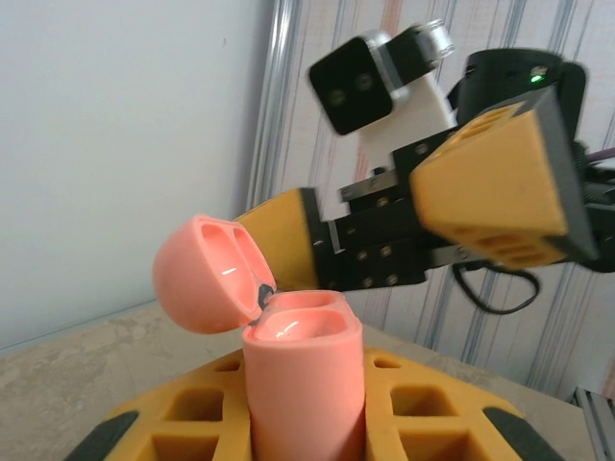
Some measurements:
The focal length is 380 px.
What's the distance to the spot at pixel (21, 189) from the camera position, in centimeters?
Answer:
55.0
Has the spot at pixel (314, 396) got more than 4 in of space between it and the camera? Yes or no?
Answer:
no
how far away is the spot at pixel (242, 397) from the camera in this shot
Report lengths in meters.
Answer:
0.066
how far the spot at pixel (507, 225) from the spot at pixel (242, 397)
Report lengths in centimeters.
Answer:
7.7
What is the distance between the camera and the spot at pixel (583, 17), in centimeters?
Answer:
60.5
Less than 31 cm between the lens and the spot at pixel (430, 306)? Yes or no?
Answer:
no
